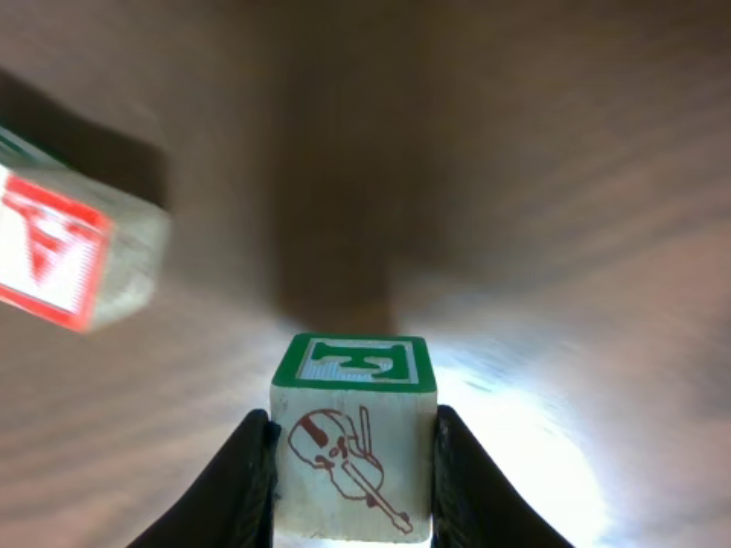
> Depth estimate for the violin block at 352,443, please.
9.0 cm
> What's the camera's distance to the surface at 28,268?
11.2 cm
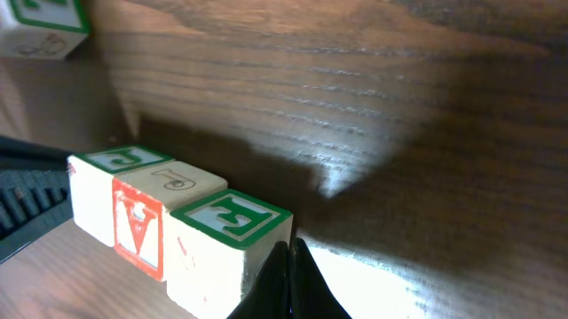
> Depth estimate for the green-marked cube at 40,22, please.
12.1 cm
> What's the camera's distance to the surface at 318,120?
9.4 cm
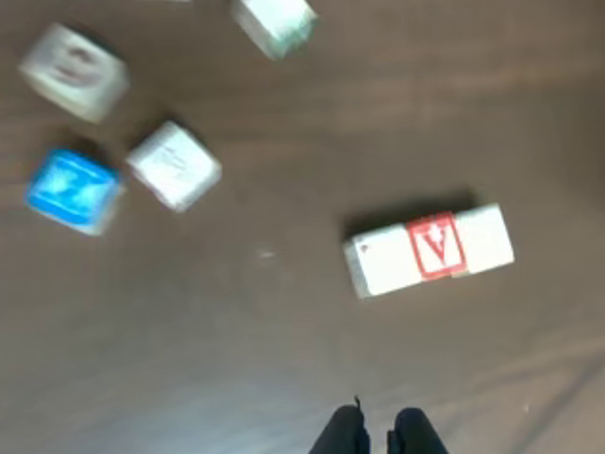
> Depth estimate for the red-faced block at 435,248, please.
34.3 cm
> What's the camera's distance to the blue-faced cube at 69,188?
32.1 cm
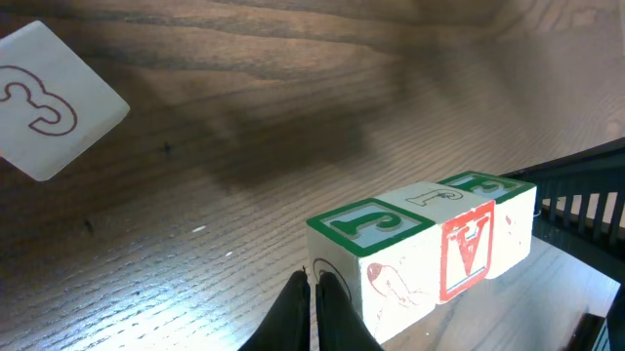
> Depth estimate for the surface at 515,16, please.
31.3 cm
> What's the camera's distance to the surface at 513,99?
30.9 cm
